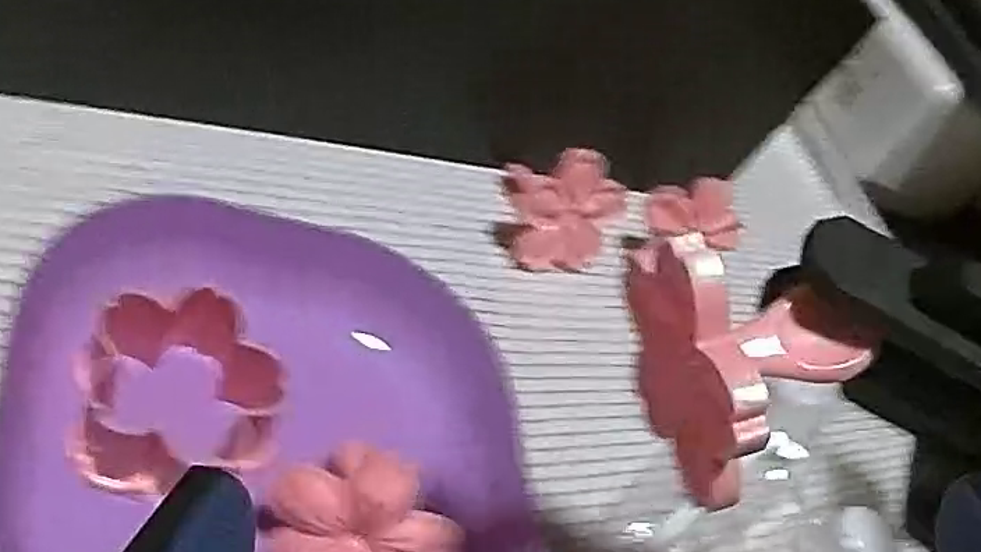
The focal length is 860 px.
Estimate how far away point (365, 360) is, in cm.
22.6
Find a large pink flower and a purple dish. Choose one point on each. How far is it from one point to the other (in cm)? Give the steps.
Large pink flower: pixel (556, 211), depth: about 28.9 cm
Purple dish: pixel (378, 349), depth: about 22.8 cm
Offset in the image plane: about 6.0 cm
Depth offset = 28.9 - 22.8 = 6.1 cm
Straight-line distance = sqrt(offset in the image plane^2 + depth offset^2) = sqrt(6.0^2 + 6.1^2) = 8.6 cm
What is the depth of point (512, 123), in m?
0.303
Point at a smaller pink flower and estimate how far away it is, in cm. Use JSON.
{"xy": [347, 531], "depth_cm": 17.4}
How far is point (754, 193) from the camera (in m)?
0.418
